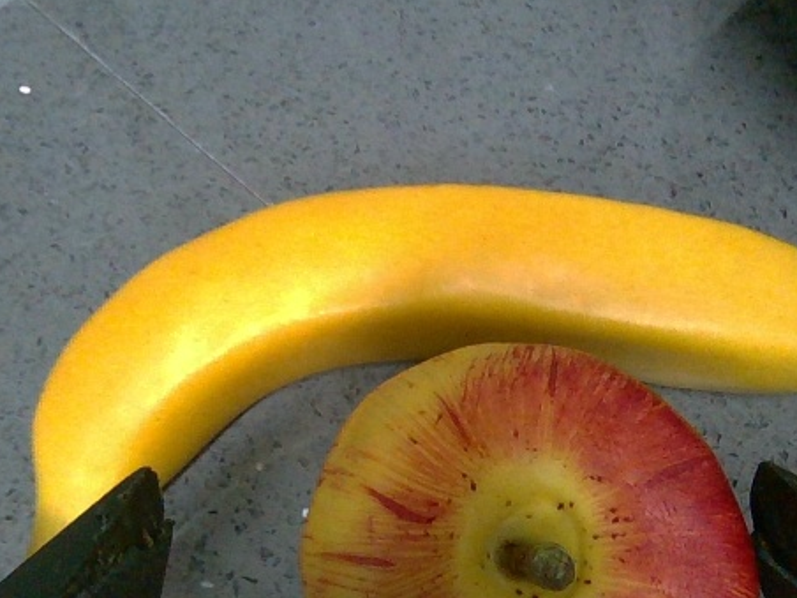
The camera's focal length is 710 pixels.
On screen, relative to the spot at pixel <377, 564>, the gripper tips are higher.
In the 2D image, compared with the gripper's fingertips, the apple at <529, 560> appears lower.
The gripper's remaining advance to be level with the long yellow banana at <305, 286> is 6 cm.
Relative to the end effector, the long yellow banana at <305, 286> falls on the left.
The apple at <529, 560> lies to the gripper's right.
